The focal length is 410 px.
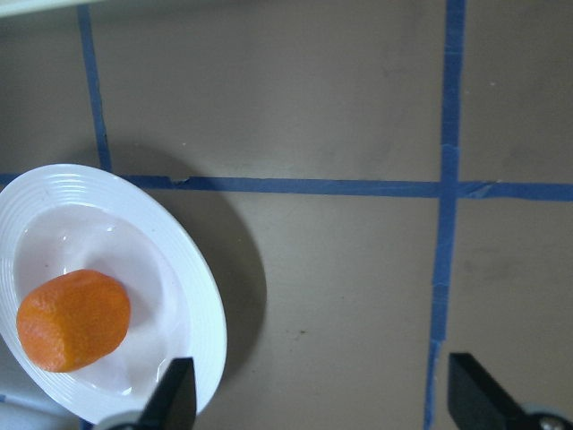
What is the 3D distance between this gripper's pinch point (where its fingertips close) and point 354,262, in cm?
12.4

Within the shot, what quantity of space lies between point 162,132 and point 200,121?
3.2 centimetres

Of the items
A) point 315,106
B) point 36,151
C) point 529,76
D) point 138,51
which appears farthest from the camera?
point 36,151

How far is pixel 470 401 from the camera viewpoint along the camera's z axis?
0.420 feet

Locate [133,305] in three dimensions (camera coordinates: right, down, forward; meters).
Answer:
(-0.129, 0.076, 0.338)

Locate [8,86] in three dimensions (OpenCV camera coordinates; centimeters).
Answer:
(-22.2, -9.8, 32.2)

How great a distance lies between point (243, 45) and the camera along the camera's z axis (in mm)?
260

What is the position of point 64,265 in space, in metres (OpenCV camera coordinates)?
(-0.190, 0.045, 0.345)

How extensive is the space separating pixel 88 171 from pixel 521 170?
273mm

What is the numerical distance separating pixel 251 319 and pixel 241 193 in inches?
3.85

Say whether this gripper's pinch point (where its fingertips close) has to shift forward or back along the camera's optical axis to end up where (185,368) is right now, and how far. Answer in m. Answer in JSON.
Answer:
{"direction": "back", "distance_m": 0.024}

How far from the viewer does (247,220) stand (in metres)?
0.29

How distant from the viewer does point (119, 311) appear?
316 millimetres

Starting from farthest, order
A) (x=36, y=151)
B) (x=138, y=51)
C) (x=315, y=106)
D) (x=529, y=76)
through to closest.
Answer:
(x=36, y=151) > (x=138, y=51) > (x=315, y=106) > (x=529, y=76)

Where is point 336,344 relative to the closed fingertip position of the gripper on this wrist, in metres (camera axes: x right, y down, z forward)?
(0.021, 0.035, 0.138)

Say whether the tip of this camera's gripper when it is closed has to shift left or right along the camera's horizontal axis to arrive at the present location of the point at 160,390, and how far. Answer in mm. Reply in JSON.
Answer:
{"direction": "left", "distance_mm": 49}

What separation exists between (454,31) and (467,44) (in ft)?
0.03

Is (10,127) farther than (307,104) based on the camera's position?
Yes

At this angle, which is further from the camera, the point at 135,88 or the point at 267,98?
the point at 135,88

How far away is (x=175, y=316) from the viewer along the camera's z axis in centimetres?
31.9

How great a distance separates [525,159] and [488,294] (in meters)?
0.09

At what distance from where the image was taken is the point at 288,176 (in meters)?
0.27

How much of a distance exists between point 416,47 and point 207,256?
19.9 cm

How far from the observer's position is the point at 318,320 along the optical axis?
0.30m

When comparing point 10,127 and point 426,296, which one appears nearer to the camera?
point 426,296

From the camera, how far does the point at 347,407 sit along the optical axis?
1.013 ft

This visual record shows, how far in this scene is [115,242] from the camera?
1.044 ft
